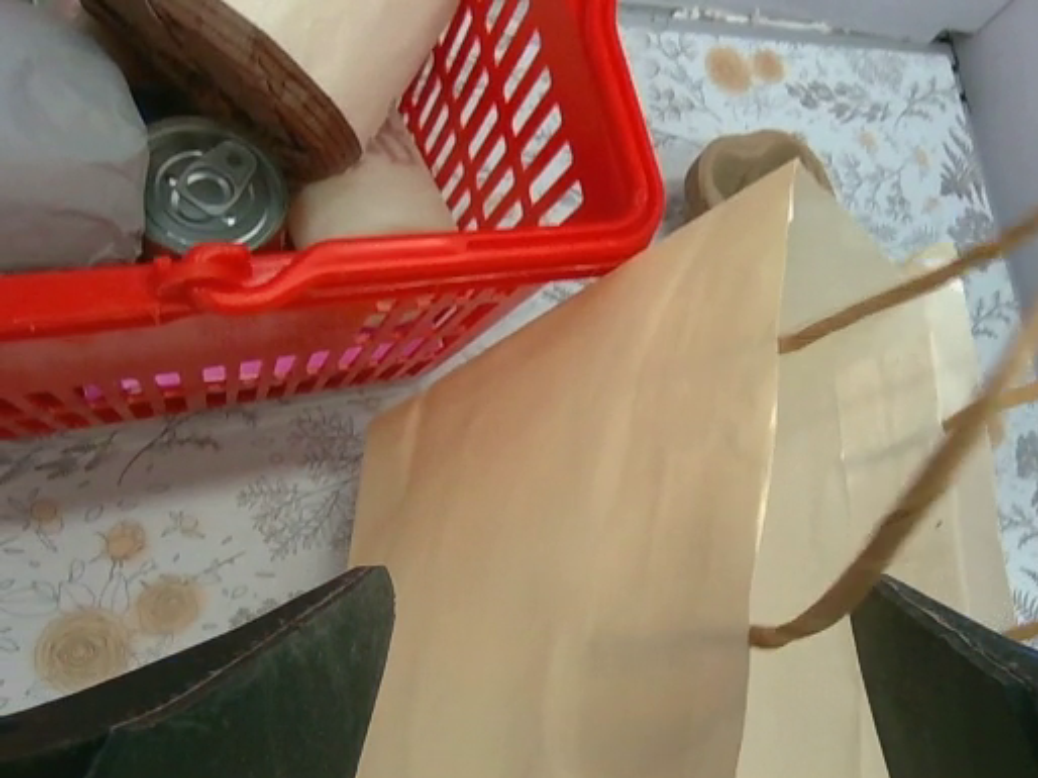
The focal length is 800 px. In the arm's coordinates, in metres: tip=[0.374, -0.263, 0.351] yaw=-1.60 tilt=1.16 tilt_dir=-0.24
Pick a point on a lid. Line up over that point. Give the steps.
Lid: pixel (217, 190)
Where the gripper would land: (452, 628)
Gap right in the picture ~ -0.098 m
Gap up in the picture ~ 0.191 m
Picture right, in the arm's axes = (cos(yaw), sin(yaw)) = (cos(-1.60), sin(-1.60)) = (-0.029, -1.000)
Picture up, in the arm's axes = (-sin(yaw), cos(yaw)) = (1.000, -0.029)
Move = gap right * picture right + gap up * picture up = -0.098 * (-0.029, -1.000) + 0.191 * (1.000, -0.029) = (0.194, 0.092) m
Target = tip + move = (0.374, -0.263) + (0.194, 0.092) = (0.568, -0.171) m
Length of the move = sqrt(0.194**2 + 0.092**2) = 0.215 m
Lined up to begin with (within 0.02 m)? 0.215 >= 0.02, so no
